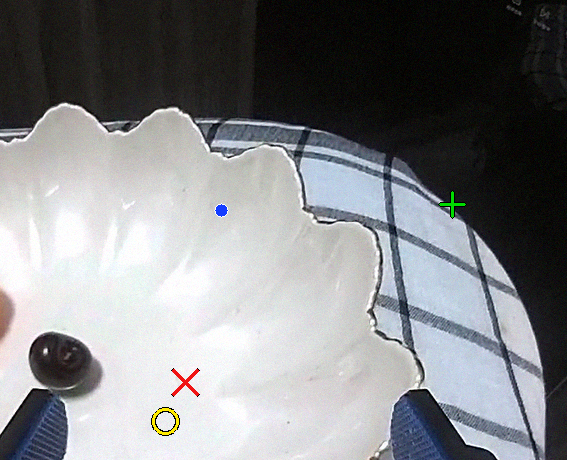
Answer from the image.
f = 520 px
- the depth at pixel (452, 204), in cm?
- approximately 52.5 centimetres
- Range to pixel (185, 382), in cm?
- approximately 22.4 centimetres
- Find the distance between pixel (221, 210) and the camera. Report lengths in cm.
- approximately 25.1 centimetres
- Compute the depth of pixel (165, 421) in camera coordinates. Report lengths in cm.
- approximately 20.9 centimetres
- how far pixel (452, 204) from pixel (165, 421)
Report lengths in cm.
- approximately 40.4 centimetres
